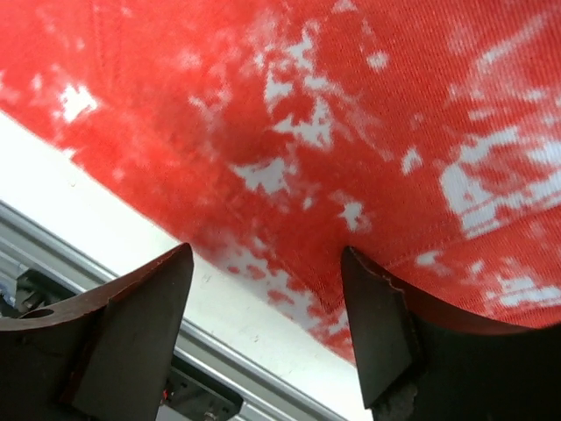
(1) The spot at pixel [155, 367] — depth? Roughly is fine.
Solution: Close to 11 cm.
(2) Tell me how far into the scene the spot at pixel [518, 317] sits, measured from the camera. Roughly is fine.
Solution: Maybe 14 cm.
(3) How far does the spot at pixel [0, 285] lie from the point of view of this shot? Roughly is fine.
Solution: About 28 cm from the camera.
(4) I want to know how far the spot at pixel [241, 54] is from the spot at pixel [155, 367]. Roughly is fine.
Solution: It's about 11 cm.
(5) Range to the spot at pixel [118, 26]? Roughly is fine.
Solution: That's 12 cm.
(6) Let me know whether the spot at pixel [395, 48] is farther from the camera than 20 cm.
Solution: no
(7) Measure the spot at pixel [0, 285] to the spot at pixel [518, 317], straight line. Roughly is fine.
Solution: I'd say 36 cm.
